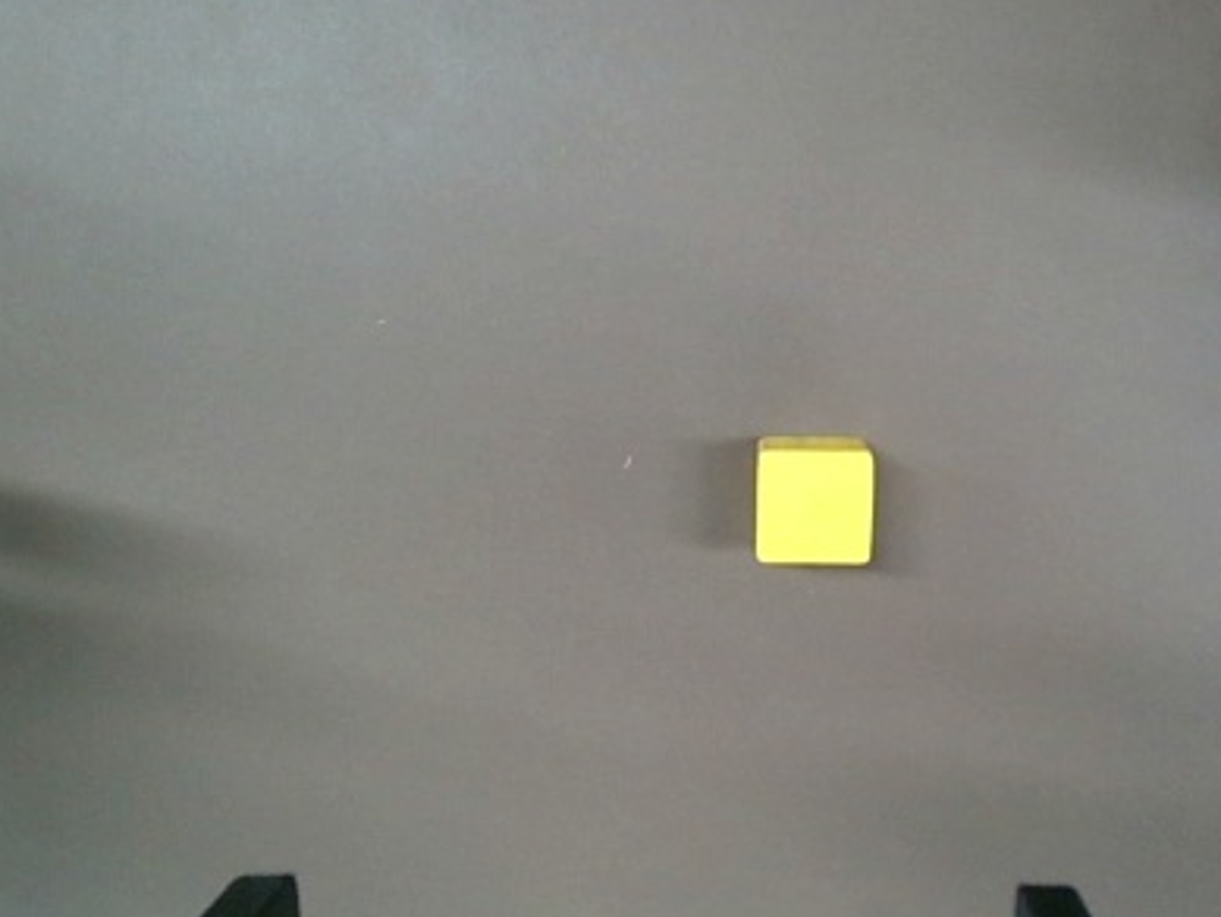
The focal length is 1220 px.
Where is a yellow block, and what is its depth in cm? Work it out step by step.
Pixel: (814, 500)
Edges: (814, 438), (814, 566)
Apparent size = 566 − 438 = 128 px
Real size ≈ 5.6 cm
Depth = focal length × real size / apparent size = 1220 × 5.6 / 128 = 53.4 cm
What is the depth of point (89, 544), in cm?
58.0
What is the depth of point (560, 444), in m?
0.570
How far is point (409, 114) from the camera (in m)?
0.551
